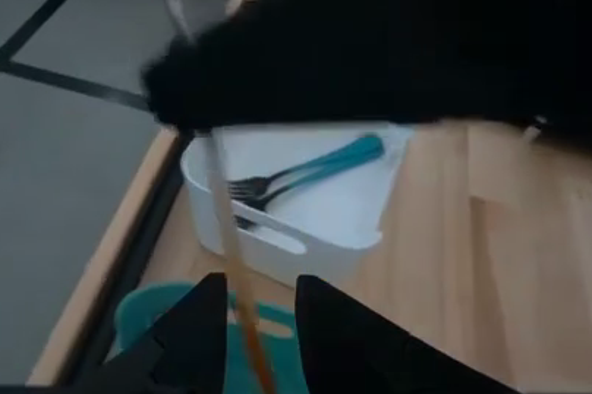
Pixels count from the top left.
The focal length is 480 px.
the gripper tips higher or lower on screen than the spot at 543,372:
Higher.
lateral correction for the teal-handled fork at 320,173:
Right.
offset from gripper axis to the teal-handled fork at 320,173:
Right by 7.0 centimeters, down by 4.9 centimeters.
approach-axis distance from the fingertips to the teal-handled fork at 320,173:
30.9 centimeters.
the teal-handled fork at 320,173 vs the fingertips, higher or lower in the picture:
Higher.
